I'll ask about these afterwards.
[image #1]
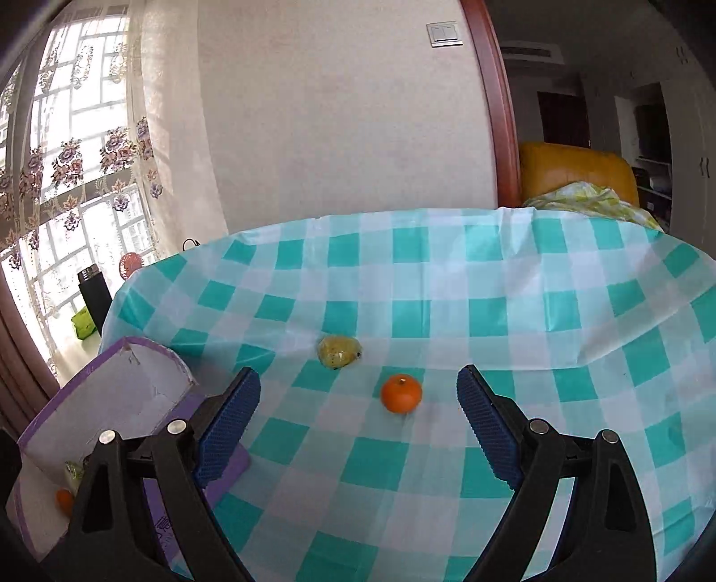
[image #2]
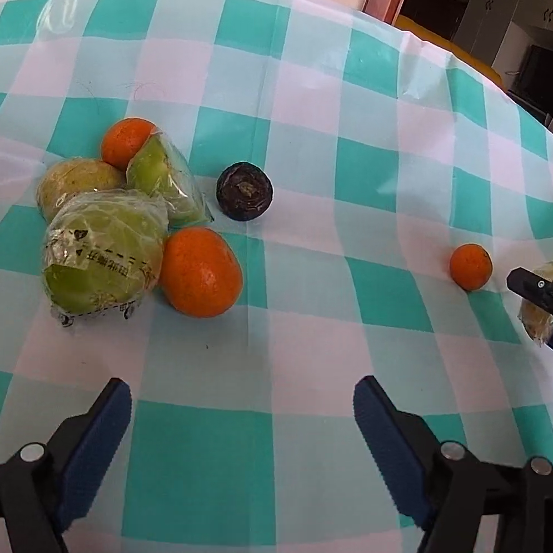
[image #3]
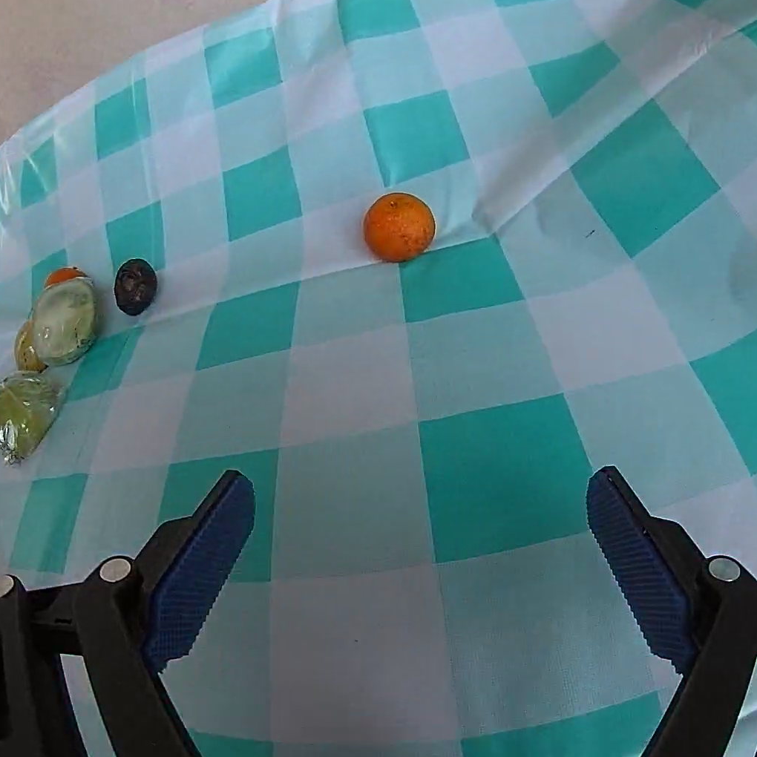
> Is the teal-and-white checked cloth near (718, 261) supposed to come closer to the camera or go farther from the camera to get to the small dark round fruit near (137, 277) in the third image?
farther
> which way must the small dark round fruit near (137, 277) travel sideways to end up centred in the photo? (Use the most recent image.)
right
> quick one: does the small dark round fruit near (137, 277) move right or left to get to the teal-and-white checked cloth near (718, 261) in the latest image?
right
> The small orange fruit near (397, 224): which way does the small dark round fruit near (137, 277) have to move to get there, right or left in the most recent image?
right
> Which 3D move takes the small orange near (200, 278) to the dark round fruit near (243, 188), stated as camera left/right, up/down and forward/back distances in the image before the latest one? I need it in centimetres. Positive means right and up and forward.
(1.8, 6.2, 7.2)
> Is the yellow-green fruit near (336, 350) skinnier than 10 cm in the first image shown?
Yes.
